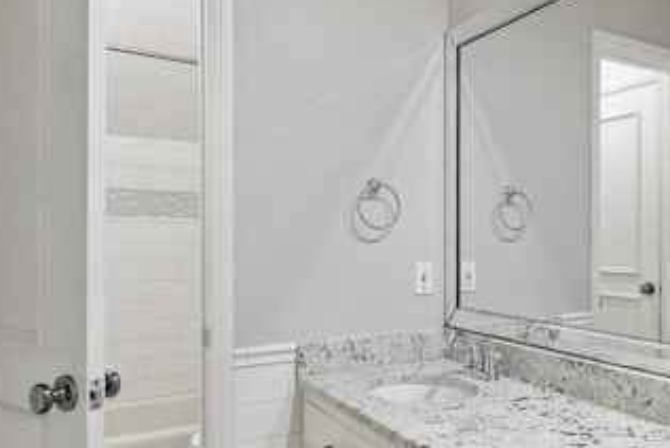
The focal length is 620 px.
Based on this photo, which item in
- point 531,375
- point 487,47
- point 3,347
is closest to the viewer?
point 3,347

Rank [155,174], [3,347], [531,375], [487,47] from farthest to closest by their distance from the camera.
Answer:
[155,174] → [487,47] → [531,375] → [3,347]

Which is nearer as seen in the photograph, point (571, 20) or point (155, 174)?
point (571, 20)

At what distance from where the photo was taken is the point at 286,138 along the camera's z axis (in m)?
2.04

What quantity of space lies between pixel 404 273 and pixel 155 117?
5.43 feet

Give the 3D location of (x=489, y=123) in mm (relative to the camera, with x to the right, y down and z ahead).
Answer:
(558, -360, 2150)

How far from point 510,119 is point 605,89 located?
43 cm

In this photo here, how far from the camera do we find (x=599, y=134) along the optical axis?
1.69 metres

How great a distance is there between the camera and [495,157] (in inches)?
83.5

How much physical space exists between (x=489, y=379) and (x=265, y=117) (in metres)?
1.09

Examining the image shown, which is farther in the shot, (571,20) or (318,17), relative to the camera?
(318,17)

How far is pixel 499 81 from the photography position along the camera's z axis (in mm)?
2095

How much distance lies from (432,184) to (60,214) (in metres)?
1.24

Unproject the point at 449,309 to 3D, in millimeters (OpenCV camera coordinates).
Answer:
(434, 319, 2256)

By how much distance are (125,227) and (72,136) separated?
1.85 meters

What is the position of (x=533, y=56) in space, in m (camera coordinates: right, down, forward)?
(0.66, -0.56, 1.96)

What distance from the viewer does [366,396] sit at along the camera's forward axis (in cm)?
172

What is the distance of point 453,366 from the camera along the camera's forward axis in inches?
82.4

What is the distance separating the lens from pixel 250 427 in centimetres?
199

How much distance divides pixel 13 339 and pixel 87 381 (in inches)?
10.2

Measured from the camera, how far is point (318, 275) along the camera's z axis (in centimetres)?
207

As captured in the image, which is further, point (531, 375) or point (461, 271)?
point (461, 271)

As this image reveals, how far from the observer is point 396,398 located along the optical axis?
6.26 feet
